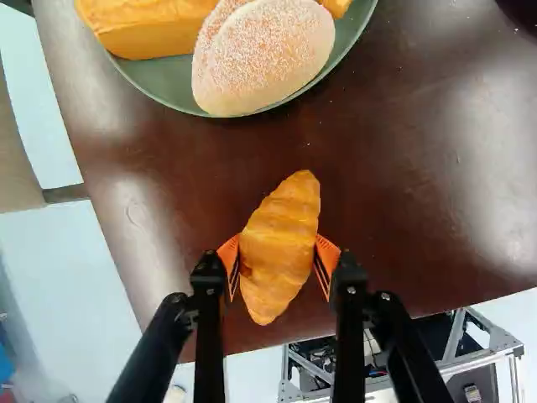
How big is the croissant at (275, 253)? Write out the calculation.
Physical size ~ 12.8 cm
Opposite edges: (265, 324), (286, 178)
Apparent size = sqrt((286 - 265)**2 + (324 - 178)**2) = 148 px
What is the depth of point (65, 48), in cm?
18.9
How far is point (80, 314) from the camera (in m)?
1.129
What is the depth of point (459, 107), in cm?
16.7
